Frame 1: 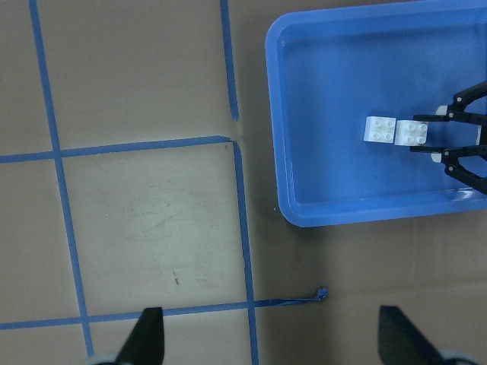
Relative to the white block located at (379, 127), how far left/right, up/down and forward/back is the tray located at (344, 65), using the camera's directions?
Left by 4.3 centimetres, up by 8.3 centimetres, forward by 0.7 centimetres.
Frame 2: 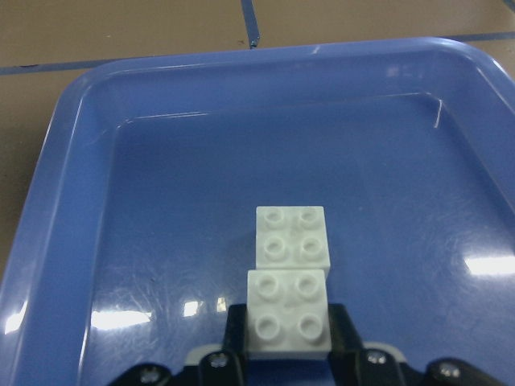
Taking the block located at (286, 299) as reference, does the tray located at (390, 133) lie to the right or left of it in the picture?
Right.
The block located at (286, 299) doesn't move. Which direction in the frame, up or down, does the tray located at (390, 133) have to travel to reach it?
Down.
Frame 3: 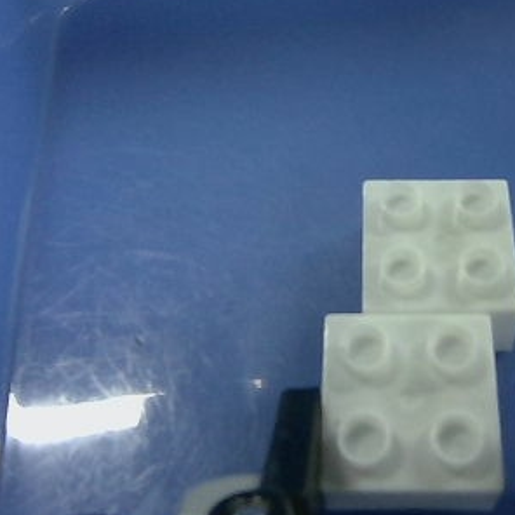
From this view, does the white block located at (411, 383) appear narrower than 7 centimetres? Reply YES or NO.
YES.
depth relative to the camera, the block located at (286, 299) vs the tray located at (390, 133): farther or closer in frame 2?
Closer.
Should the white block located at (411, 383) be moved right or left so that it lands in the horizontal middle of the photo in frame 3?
Left.
